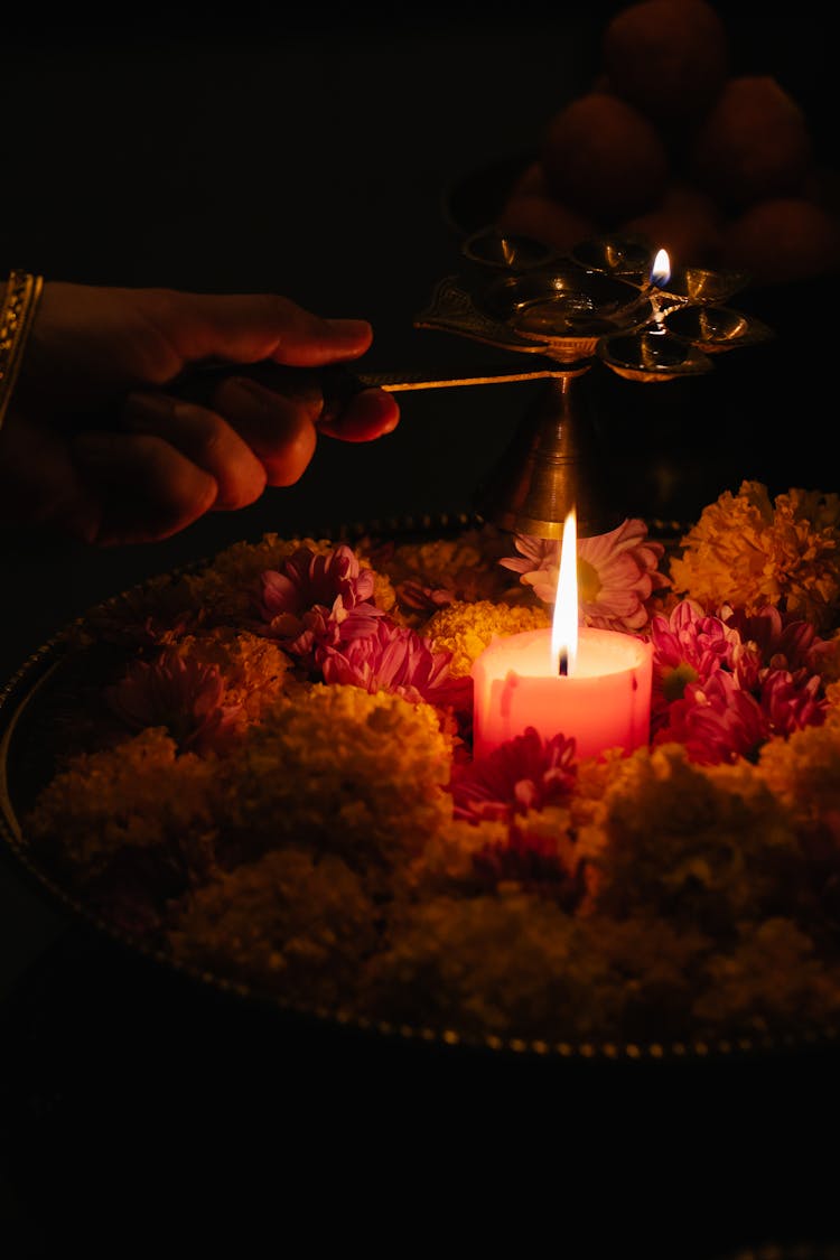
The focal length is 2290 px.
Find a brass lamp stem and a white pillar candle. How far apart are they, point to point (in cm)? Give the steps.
Brass lamp stem: at (552, 469), depth ≈ 69.2 cm
White pillar candle: at (567, 697), depth ≈ 65.5 cm
Gap across the image ≈ 6.8 cm
Depth gap = 69.2 − 65.5 = 3.7 cm
Total distance = √(gap across the image² + depth gap²) = √(6.8² + 3.7²) = 7.7 cm
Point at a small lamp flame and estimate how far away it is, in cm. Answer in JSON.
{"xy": [567, 602], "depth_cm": 67.1}
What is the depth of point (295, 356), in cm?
68.9
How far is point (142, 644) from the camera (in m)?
0.699
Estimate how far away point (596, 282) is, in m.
0.698
